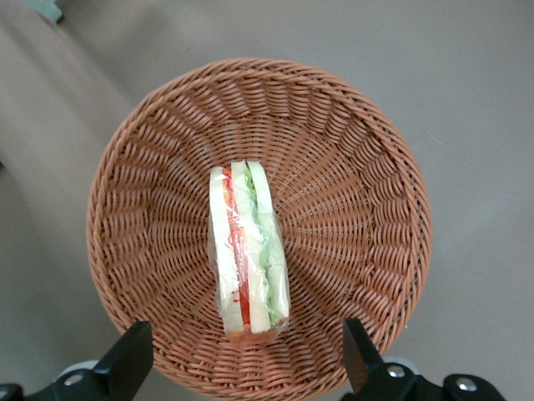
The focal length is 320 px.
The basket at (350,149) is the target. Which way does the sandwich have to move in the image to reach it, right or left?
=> right
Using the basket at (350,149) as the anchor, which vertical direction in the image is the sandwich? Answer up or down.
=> down
